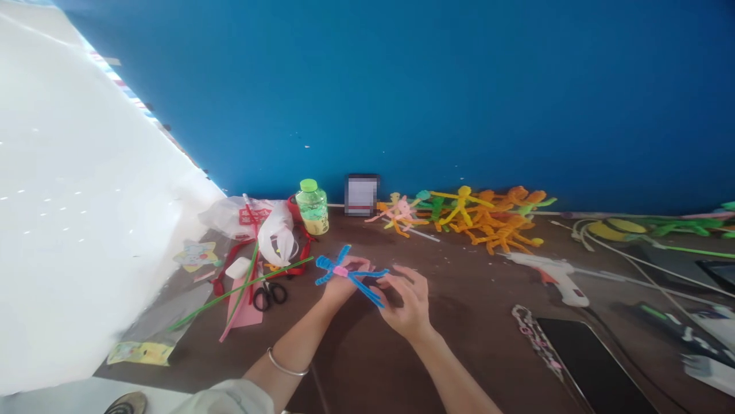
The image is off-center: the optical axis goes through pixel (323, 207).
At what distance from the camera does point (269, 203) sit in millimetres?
480

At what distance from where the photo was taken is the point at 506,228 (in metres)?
0.43

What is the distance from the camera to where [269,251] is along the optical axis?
37.6 centimetres

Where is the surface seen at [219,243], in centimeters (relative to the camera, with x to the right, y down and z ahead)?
(-25.1, 11.6, 44.0)

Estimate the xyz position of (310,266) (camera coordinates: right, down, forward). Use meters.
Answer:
(-0.028, 0.174, 0.400)

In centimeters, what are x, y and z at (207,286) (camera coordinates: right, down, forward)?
(-24.8, 22.5, 39.1)

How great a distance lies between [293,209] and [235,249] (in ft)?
0.63

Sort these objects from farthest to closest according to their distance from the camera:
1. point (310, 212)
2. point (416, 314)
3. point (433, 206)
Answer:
point (433, 206), point (310, 212), point (416, 314)

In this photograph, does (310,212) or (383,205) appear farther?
(383,205)

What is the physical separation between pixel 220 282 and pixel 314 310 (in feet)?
0.76

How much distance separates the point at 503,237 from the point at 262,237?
1.788 feet

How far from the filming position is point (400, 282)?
0.806 feet

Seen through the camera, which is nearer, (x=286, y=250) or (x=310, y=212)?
(x=310, y=212)

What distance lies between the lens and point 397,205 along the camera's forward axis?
46.4cm

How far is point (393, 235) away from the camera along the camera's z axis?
46.7 centimetres

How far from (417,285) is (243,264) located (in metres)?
0.35

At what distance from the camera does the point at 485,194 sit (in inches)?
17.04

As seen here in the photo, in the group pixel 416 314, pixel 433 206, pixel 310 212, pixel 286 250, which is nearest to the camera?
pixel 416 314

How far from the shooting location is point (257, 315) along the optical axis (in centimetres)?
34.3

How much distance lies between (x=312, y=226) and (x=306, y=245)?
0.07m

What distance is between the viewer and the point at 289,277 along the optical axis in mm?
394

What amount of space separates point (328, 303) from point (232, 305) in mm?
195

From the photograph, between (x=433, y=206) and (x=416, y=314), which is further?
(x=433, y=206)
